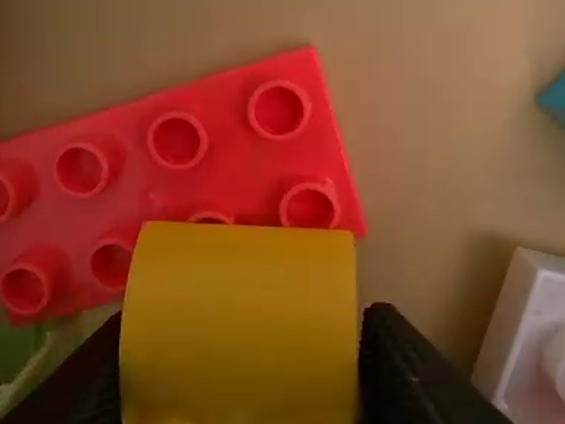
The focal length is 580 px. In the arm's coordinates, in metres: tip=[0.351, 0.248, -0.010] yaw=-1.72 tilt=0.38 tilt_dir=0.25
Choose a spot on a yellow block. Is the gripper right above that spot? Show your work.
Yellow block: at (240, 326)
Where the gripper would land: (253, 340)
Gap right in the image ~ 0.000 m
Gap up in the image ~ 0.010 m
Image right, in the arm's axes = (cos(yaw), sin(yaw)) = (cos(-1.72), sin(-1.72)) = (-0.149, -0.989)
Image up, in the arm's axes = (-sin(yaw), cos(yaw)) = (0.989, -0.149)
Move = gap right * image right + gap up * image up = 0.000 * (-0.149, -0.989) + 0.010 * (0.989, -0.149) = (0.010, -0.001) m
Goal = tip + move = (0.351, 0.248) + (0.010, -0.001) = (0.361, 0.247) m
Distance to move = sqrt(0.010**2 + (-0.001)**2) = 0.010 m
Lined up (within 0.02 m)? 0.010 < 0.02, so yes
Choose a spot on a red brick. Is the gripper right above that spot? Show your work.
Red brick: at (175, 139)
Where the gripper would land: (253, 340)
Gap right in the image ~ -0.012 m
Gap up in the image ~ 0.034 m
Image right, in the arm's axes = (cos(yaw), sin(yaw)) = (cos(-1.72), sin(-1.72)) = (-0.149, -0.989)
Image up, in the arm's axes = (-sin(yaw), cos(yaw)) = (0.989, -0.149)
Move = gap right * image right + gap up * image up = -0.012 * (-0.149, -0.989) + 0.034 * (0.989, -0.149) = (0.035, 0.007) m
Goal = tip + move = (0.351, 0.248) + (0.035, 0.007) = (0.386, 0.255) m
Distance to move = sqrt(0.035**2 + 0.007**2) = 0.036 m
Lined up (within 0.02 m)? 0.036 >= 0.02, so no
